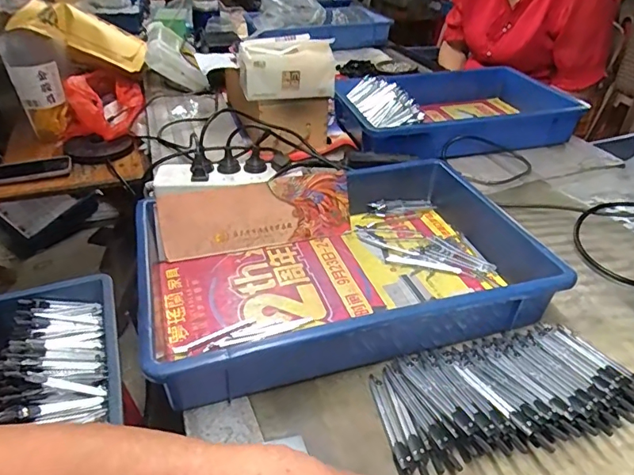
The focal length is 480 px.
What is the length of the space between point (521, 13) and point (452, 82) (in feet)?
1.093

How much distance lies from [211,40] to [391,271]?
890 mm

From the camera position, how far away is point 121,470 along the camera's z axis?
0.896ft

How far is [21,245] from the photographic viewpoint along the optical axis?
161.9 cm

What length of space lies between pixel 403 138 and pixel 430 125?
0.050m

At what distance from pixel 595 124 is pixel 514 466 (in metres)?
1.924

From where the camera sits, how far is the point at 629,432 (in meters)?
0.423

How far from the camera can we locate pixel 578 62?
1117mm

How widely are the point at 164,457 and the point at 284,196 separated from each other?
0.383m

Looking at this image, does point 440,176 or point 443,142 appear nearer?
point 440,176

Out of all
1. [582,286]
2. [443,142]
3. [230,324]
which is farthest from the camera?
[443,142]

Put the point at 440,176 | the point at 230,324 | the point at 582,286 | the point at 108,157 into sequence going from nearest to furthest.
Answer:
the point at 230,324, the point at 582,286, the point at 440,176, the point at 108,157

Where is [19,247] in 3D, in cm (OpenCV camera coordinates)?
(-100.9, 3.4, 162.0)

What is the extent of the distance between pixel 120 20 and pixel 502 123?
3.745 ft

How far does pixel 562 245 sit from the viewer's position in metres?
0.638

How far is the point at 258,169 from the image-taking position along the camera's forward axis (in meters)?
0.740

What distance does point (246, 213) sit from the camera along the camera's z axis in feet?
1.996

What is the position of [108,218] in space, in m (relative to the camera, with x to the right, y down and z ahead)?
(-0.726, -0.068, 1.666)

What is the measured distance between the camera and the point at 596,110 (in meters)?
1.911

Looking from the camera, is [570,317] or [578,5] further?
[578,5]

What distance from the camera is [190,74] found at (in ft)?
3.478

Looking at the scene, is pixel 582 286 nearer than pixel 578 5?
Yes

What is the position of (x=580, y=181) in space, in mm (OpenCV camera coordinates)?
(430, -91, 779)
